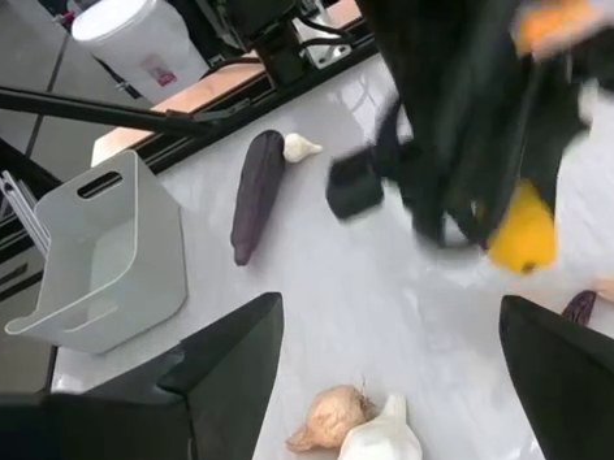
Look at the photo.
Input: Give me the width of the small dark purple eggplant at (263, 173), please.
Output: 3.7 centimetres
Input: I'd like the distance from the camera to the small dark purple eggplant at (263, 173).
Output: 44.4 centimetres
